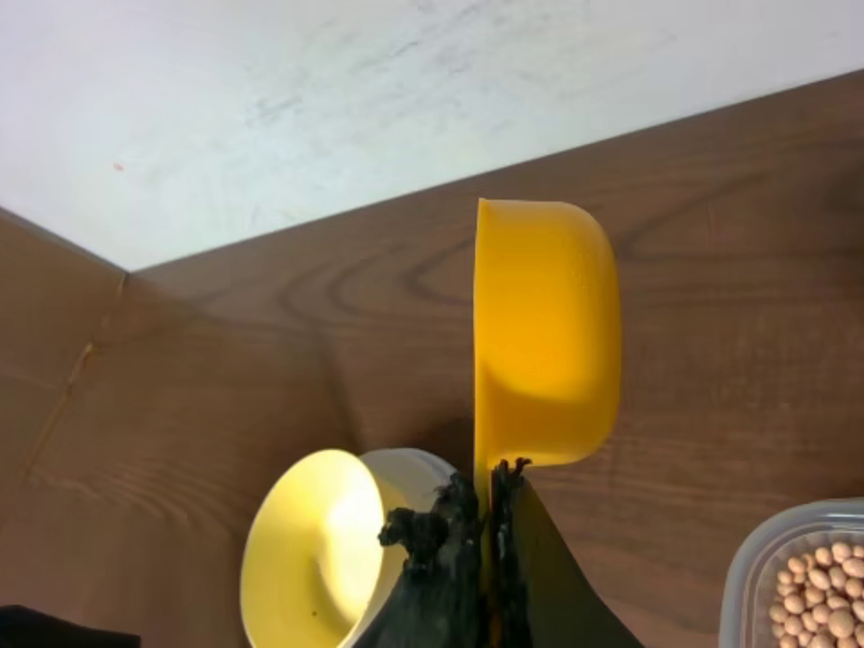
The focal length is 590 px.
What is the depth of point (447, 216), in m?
0.536
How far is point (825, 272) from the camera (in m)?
0.317
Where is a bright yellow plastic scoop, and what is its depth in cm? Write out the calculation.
Pixel: (544, 260)
Edges: (547, 204), (547, 463)
Size in the image = 463 − 204 = 259 px
Real size ≈ 4.8 cm
Depth = focal length × real size ÷ size in the image = 590 × 4.8 ÷ 259 = 10.9 cm
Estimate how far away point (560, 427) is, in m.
0.098
